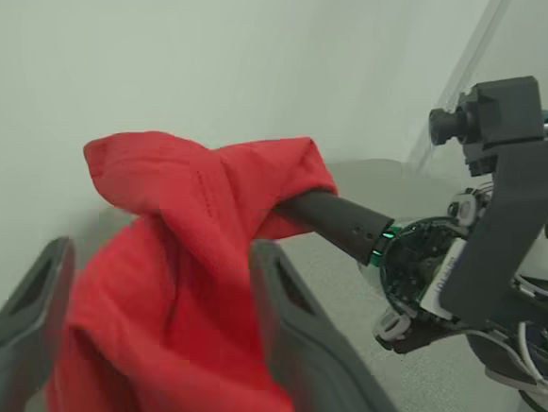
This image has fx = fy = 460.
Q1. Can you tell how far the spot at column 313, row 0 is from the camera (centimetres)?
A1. About 92.1 centimetres

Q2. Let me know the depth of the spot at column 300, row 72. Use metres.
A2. About 1.012 metres

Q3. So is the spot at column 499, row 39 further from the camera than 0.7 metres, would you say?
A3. Yes

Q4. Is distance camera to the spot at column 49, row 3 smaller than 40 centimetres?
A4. No

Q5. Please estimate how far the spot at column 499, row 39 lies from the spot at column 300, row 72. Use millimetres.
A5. About 965 millimetres

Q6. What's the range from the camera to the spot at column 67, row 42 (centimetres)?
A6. About 52.2 centimetres

